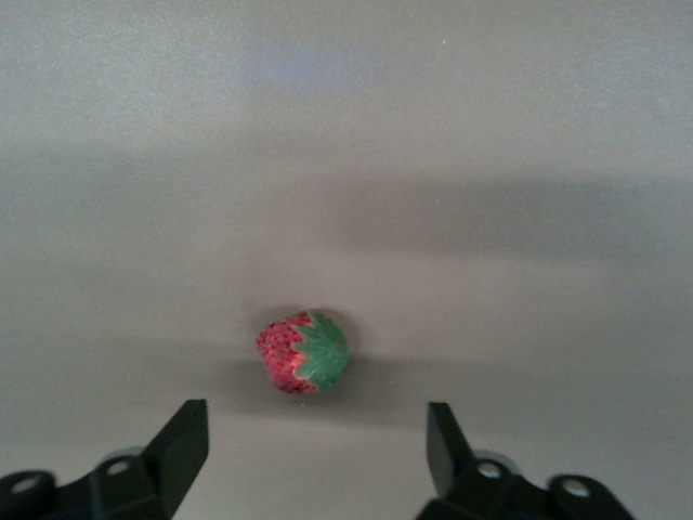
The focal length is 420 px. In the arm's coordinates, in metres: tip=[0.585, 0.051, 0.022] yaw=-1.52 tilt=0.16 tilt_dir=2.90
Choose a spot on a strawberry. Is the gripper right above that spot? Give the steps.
Strawberry: at (301, 347)
Where the gripper would land: (327, 377)
Offset right in the picture: about -0.007 m
Offset up in the picture: about 0.026 m
Picture right, in the arm's axes = (cos(yaw), sin(yaw)) = (cos(-1.52), sin(-1.52)) = (0.051, -0.999)
Picture up, in the arm's axes = (-sin(yaw), cos(yaw)) = (0.999, 0.051)
Move = offset right * picture right + offset up * picture up = -0.007 * (0.051, -0.999) + 0.026 * (0.999, 0.051) = (0.026, 0.008) m
New position = tip + move = (0.585, 0.051) + (0.026, 0.008) = (0.611, 0.059) m
Distance to move = sqrt(0.026^2 + 0.008^2) = 0.027 m
Lined up (within 0.02 m)? 0.027 >= 0.02, so no
